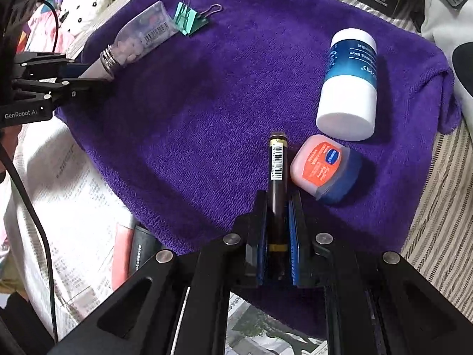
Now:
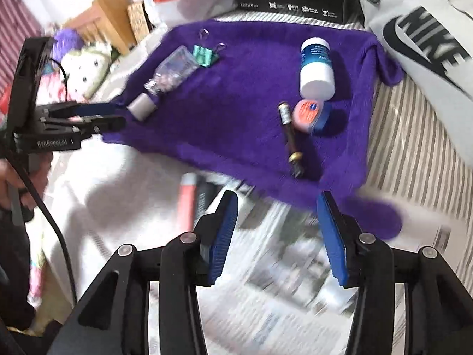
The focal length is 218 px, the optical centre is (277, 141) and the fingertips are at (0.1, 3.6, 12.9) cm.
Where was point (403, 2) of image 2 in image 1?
out of view
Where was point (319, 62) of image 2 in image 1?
[360, 77]
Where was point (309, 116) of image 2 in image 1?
[322, 175]
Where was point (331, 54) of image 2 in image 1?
[378, 63]
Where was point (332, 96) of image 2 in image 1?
[366, 138]
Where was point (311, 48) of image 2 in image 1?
[350, 47]
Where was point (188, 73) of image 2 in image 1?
[160, 40]
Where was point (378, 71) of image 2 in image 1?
[439, 116]
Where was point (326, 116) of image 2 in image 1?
[352, 178]
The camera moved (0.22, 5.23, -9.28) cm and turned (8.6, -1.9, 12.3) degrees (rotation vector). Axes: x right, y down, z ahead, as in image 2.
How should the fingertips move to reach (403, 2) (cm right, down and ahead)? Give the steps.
Match in image 1: out of view, so can't triangulate
Depth: about 18.1 cm
Right of the camera: about 14.4 cm
Down from the camera: about -16.0 cm
From the fingertips = (right, down, depth) - fingertips = (14.4, -16.0, 18.1) - (0.1, 3.6, 12.9) = (14.3, -19.6, 5.2) cm
Is that point where the fingertips would close? no
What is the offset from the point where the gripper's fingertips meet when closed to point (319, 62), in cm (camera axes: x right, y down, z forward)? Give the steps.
Match in image 1: (360, 77)
Lens distortion: small
Without the rotation = (360, 77) rotated by (-8.6, 1.9, -12.3) degrees = (353, 94)
Shift in x = 353 - 319 = 34 px
Pixels from centre = 353 - 277 = 76 px
Depth = (focal length * move right - pixels from centre * move ahead) / shift = (218 * 0.22 - 76 * (-9.28)) / 34 = (47.96 - (-705.28)) / 34 = 753.24 / 34 = 22.2 cm
Right of the camera: about 4.5 cm
Down from the camera: about -8.6 cm
From the fingertips = (right, down, depth) - fingertips = (4.5, -8.6, 22.2) - (0.1, 3.6, 12.9) = (4.4, -12.2, 9.3) cm
Is that point where the fingertips would close? no
